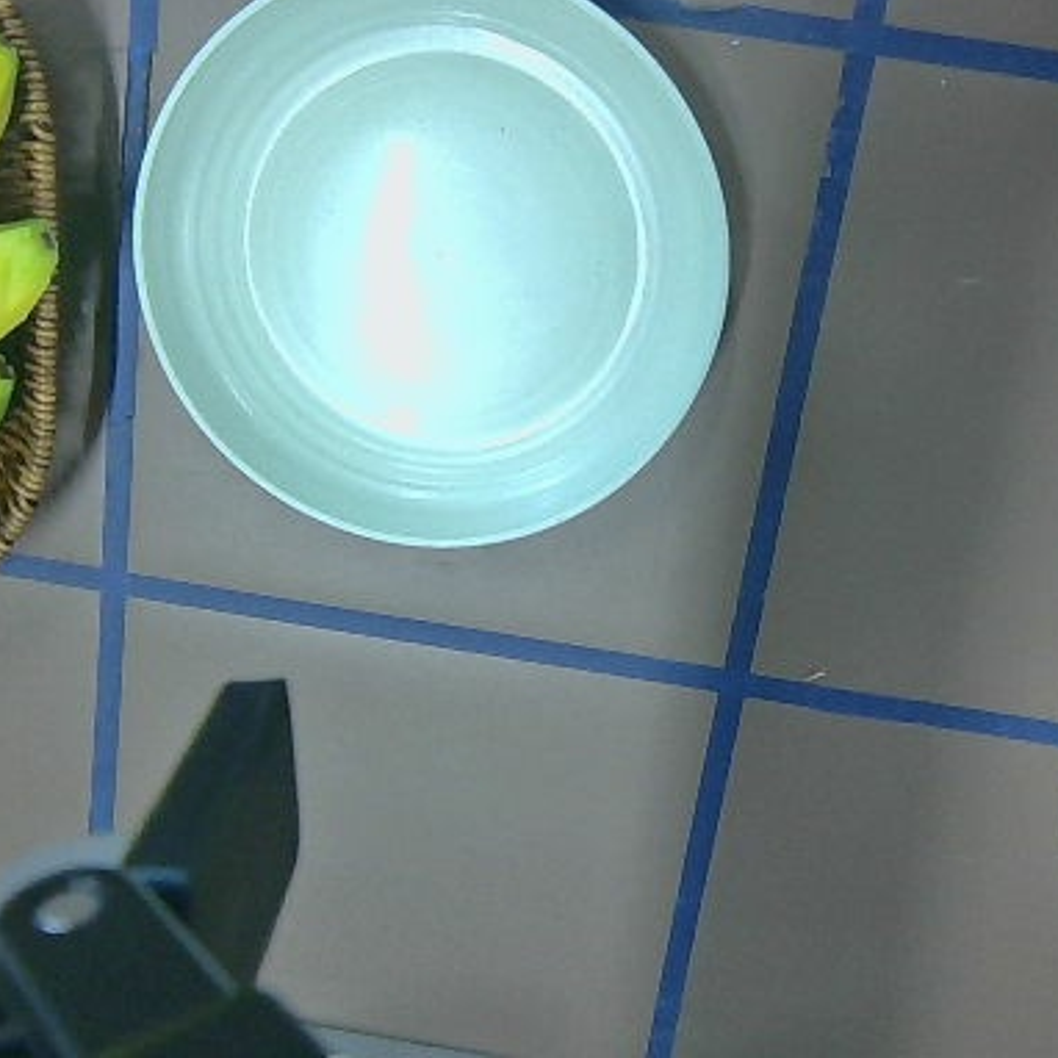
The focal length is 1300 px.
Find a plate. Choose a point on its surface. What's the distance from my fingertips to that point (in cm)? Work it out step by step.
Where the fingertips would meet: at (679, 703), depth ≈ 15.9 cm
Plate: at (433, 247), depth ≈ 44.3 cm
Ahead = object depth - fingertip depth = 44.3 - 15.9 = 28.4 cm
Right of the fingertips ≈ -6.4 cm
Down from the fingertips ≈ -8.7 cm
Straight-line distance = √(ahead² + right² + down²) = √(28.4² + (-6.4)² + (-8.7)²) = 30.4 cm
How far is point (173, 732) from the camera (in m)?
0.510
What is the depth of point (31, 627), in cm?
50.2
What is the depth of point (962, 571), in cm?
46.9
